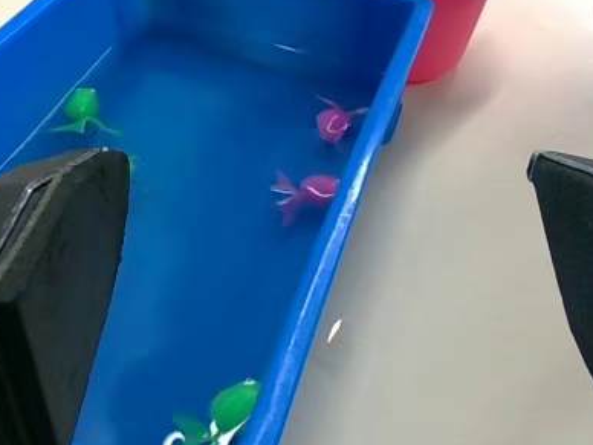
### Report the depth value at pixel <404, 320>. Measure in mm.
300mm

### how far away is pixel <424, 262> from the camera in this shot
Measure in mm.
324mm

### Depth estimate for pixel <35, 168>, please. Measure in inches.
3.0in

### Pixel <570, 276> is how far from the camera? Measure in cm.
8.9cm

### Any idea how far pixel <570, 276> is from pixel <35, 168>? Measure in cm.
7.6cm

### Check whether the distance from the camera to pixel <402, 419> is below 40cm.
yes

